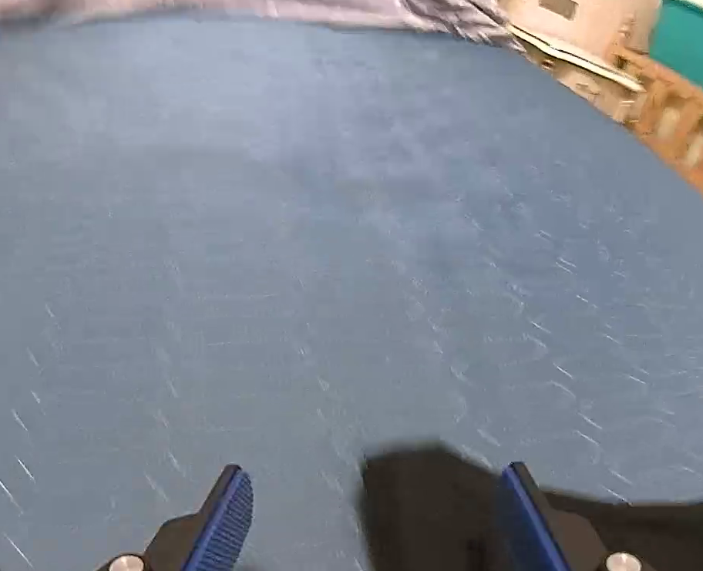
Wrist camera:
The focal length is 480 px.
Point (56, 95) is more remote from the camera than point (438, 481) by 24.8 cm.
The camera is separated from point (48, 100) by 39.6 cm.
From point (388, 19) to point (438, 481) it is 106.6 cm.
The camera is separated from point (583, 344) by 24.6 cm.
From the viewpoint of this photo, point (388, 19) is 97.2 cm away.
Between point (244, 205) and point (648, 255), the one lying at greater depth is point (648, 255).
